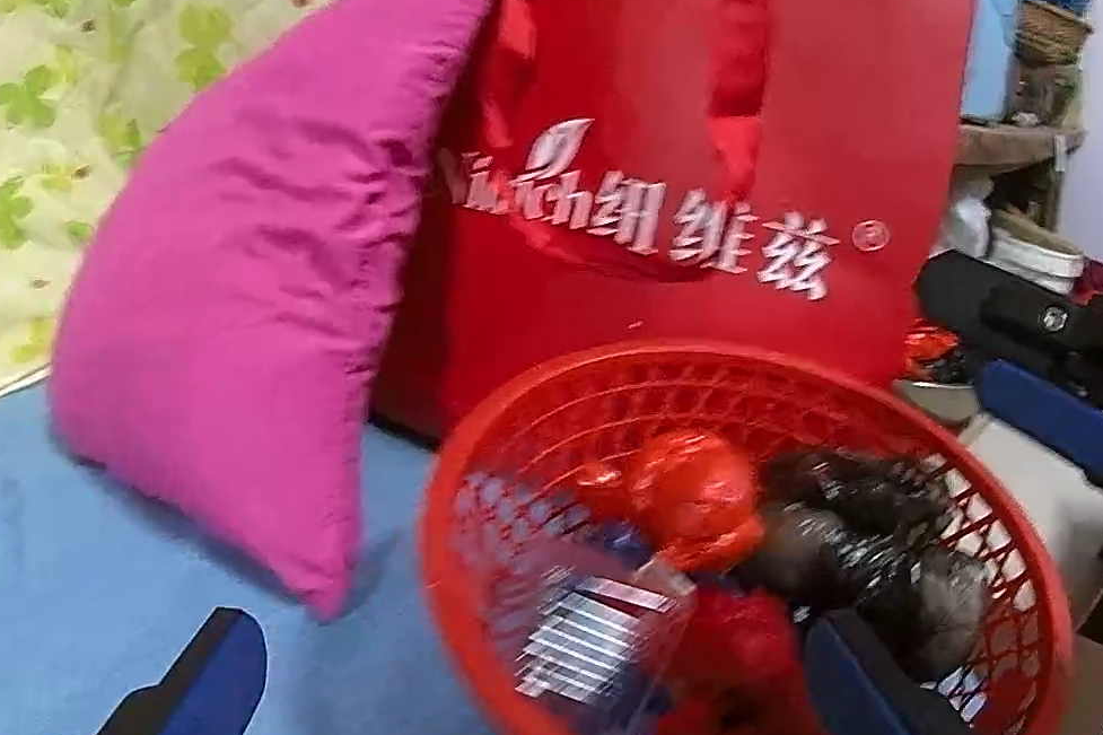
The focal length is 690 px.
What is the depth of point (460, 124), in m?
0.383
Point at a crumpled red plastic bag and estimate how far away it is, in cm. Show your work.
Location: (697, 491)
Endpoints: (647, 538), (713, 435)
Size in pixels = sqrt((713 - 647)^2 + (538 - 435)^2) = 122 px
Actual size: about 4.8 cm
Depth = focal length * actual size / size in pixels = 690 * 4.8 / 122 = 27.1 cm
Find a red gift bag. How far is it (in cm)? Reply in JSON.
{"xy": [702, 192], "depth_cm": 31.4}
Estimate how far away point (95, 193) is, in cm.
73.2
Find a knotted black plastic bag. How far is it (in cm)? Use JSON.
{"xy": [872, 542], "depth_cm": 25.4}
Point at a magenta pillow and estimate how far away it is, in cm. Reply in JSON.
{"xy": [262, 294], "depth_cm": 32.4}
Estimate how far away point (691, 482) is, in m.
0.253
